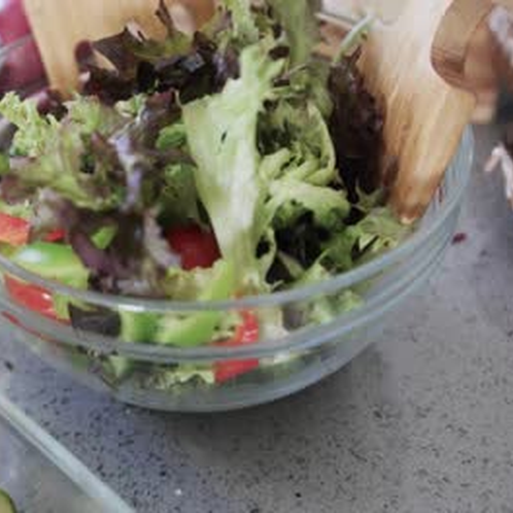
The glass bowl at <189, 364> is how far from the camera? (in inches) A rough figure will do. 23in
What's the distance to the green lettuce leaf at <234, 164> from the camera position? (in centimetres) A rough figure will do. 58cm
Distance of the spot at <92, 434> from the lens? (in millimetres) 654mm
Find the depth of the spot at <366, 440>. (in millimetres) 633mm
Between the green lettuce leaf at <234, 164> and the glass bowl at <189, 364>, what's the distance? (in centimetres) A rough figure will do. 8cm
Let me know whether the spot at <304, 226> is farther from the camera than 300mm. yep
